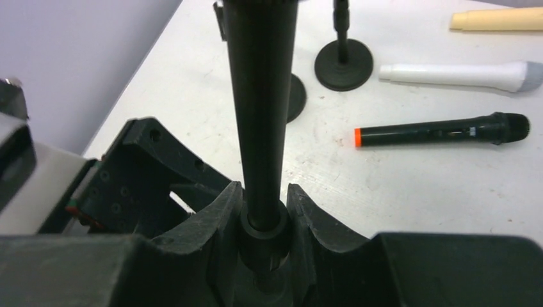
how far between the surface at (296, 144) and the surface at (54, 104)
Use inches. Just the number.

20.7

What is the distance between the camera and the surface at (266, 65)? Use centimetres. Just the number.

6.4

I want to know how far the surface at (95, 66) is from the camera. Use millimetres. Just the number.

638

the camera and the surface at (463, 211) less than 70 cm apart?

Yep.

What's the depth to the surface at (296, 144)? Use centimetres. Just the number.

51.9

